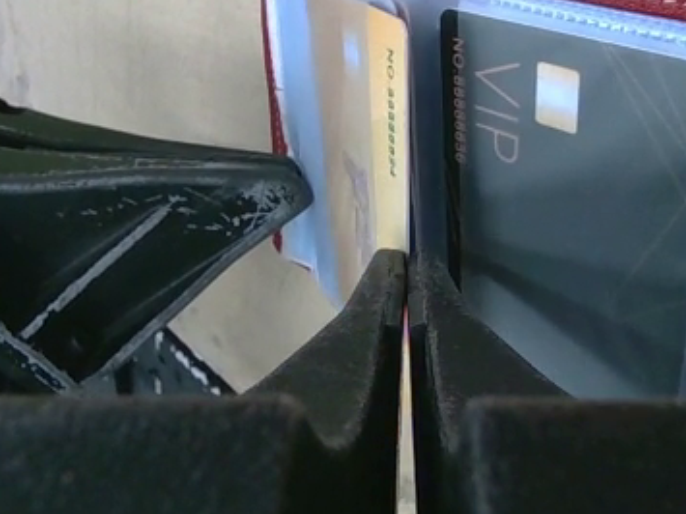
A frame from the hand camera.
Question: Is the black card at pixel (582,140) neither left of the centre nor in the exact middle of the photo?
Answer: Yes

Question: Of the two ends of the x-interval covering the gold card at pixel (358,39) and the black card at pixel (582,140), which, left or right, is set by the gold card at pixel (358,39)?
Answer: Left

